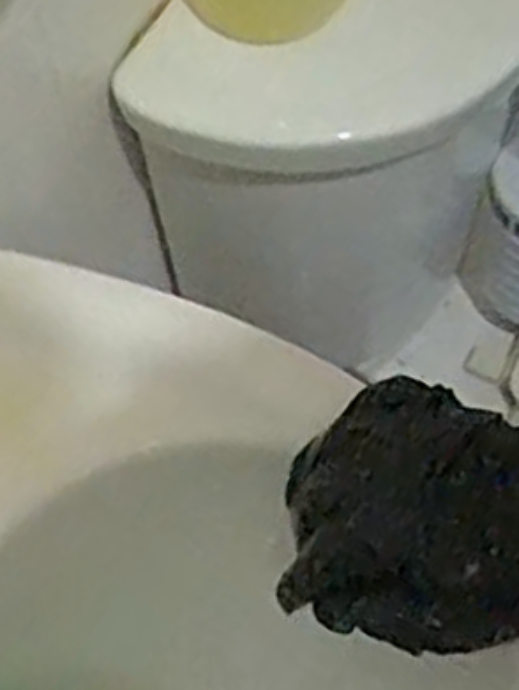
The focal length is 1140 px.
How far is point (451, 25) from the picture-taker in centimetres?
67.5

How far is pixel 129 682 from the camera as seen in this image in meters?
0.496

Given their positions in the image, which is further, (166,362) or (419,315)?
(419,315)

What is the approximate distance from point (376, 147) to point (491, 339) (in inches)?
15.56

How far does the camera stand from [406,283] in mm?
988

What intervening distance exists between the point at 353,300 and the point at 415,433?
22.24 inches

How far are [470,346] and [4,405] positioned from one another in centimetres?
57.8

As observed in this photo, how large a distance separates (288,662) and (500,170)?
0.442 metres

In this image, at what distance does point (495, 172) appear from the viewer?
32.23 inches

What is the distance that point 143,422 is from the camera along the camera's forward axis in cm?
48.1

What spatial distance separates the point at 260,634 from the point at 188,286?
0.510 meters

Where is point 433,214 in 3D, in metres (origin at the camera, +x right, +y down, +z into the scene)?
(0.146, -0.110, 0.953)

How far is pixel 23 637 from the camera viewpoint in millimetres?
484

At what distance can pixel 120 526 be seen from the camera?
48.3cm

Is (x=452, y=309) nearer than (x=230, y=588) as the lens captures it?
No

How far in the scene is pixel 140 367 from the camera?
0.490m

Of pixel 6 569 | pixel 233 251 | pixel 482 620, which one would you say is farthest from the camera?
pixel 233 251

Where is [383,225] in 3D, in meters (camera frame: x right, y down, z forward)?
(0.106, -0.102, 0.964)

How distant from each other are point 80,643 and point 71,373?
0.113 meters

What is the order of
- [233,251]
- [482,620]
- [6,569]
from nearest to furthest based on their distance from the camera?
[482,620] → [6,569] → [233,251]

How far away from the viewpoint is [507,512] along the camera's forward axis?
411 millimetres

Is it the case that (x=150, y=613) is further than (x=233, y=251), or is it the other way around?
(x=233, y=251)

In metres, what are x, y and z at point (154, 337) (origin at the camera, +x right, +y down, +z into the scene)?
(-0.046, -0.003, 0.495)
